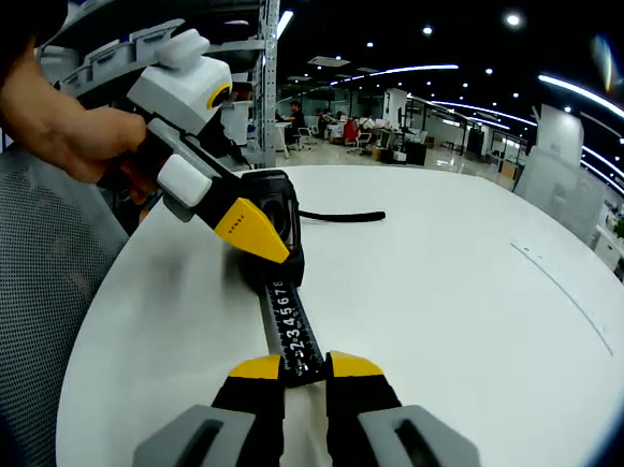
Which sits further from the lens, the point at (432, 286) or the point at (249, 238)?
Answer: The point at (432, 286)
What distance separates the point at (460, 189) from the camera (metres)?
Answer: 0.516m
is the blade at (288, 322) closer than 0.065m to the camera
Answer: No
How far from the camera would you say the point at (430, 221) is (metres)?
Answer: 0.313m
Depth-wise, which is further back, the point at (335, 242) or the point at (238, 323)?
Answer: The point at (335, 242)
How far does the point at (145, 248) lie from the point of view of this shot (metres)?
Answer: 0.226m
